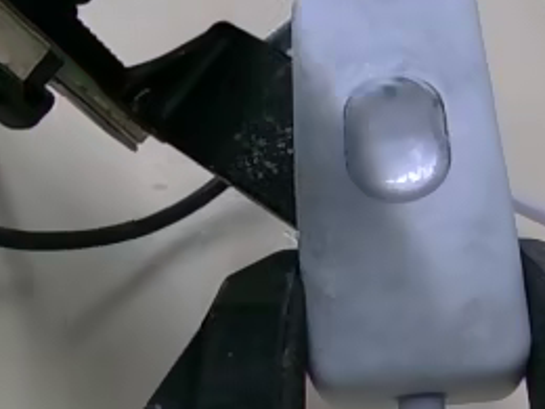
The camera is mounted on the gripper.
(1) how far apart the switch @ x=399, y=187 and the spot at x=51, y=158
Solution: The distance is about 8.7in.
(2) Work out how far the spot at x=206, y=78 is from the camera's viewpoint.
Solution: About 6.2in from the camera.
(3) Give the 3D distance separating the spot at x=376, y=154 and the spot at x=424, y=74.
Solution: About 0.5in apart.
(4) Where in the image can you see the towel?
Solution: No towel in view, so I can't say.
